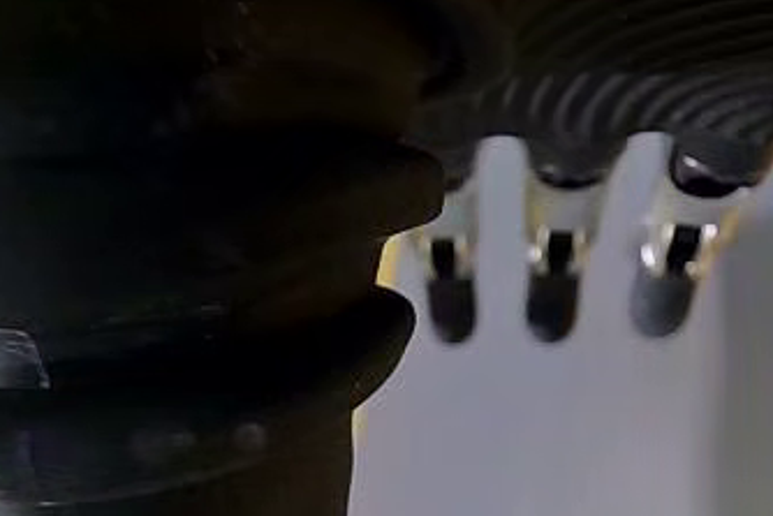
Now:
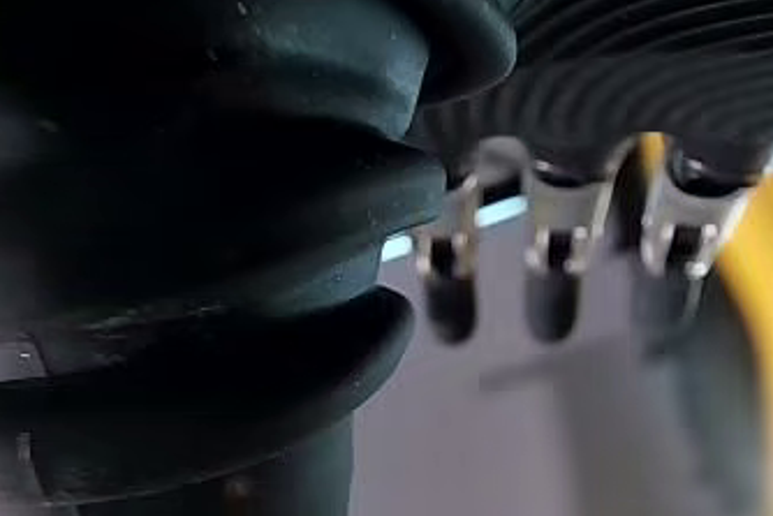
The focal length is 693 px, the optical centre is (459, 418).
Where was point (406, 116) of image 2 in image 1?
on the gripper
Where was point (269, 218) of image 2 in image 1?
on the gripper
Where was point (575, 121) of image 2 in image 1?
on the gripper
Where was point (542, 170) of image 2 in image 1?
on the gripper
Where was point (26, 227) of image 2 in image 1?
on the gripper
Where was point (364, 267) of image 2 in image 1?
on the gripper
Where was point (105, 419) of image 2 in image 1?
on the gripper
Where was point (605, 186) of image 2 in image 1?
on the gripper
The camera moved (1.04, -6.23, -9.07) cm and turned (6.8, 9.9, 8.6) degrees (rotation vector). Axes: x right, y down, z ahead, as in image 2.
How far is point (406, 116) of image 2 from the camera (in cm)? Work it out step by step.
Match in image 1: it moves with the camera, so can't triangulate
Depth ≈ 6.7 cm
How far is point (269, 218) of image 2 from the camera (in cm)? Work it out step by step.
Match in image 1: it moves with the camera, so can't triangulate
Depth ≈ 5.3 cm
